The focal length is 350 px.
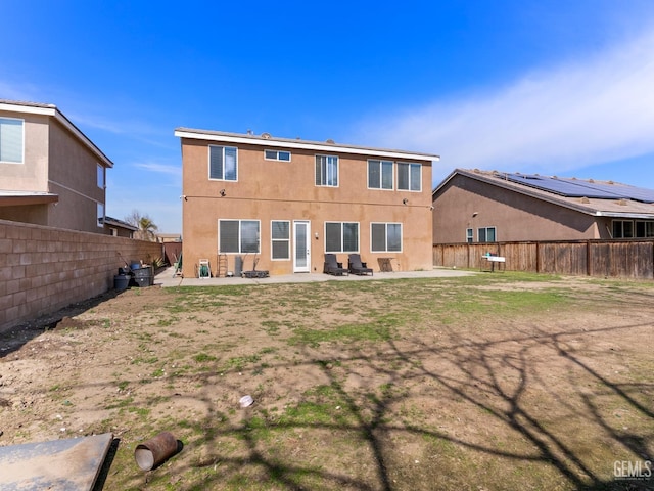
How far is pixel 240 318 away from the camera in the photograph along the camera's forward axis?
21.3ft

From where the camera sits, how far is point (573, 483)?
2.04m

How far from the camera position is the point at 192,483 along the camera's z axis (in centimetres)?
203

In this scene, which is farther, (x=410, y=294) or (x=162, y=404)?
(x=410, y=294)

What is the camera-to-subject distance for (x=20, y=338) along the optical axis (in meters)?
4.92

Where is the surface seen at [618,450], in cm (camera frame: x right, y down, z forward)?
(197, 138, 236)

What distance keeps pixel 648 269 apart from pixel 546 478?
52.9 ft

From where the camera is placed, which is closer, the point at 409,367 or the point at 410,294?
the point at 409,367

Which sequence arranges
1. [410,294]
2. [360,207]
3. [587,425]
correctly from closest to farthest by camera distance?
1. [587,425]
2. [410,294]
3. [360,207]

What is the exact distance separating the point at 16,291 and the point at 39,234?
1.21 meters

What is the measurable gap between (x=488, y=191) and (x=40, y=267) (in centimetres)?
2194

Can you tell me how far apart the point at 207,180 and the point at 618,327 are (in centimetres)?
1325

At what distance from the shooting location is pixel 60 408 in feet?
9.58

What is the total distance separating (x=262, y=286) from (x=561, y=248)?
1410cm

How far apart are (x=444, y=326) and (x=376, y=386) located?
108 inches

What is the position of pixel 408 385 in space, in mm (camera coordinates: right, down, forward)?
(793, 1362, 3408)

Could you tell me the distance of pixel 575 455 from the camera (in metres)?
2.30

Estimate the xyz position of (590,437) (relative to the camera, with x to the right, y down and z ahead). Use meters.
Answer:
(1.90, 1.38, 2.52)

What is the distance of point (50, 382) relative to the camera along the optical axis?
11.4 feet

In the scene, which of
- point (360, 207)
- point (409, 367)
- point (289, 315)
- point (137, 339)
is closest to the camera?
point (409, 367)

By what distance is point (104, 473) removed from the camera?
2100 mm

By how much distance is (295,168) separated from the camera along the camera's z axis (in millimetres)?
15297

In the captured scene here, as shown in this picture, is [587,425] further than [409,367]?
No
